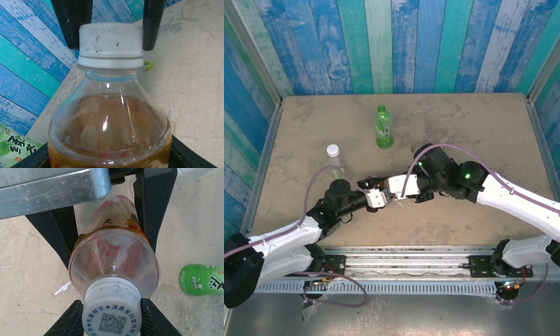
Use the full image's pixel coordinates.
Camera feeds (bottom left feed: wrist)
Could you tell me how far to the left or right the small white scrap seen at 61,288 is from the fingers?
[A] 7.7 centimetres left [B] 7.7 centimetres right
Answer: A
Robot self-check: advance 4 centimetres in gripper direction; still short of the amber bottle seen at 114,257?
[A] No [B] Yes
Answer: A
Please give the horizontal and the vertical move that line up the jaws with the amber bottle seen at 114,257.
Answer: 0.1 centimetres right and 1.6 centimetres up
Distance between end-effector fingertips and the white cap seen at 112,319?
Answer: 0.9 centimetres
In the direction the gripper is pointing, how far off is the small white scrap seen at 61,288?
[A] 36.5 centimetres [B] 14.9 centimetres [C] 23.3 centimetres
Answer: B
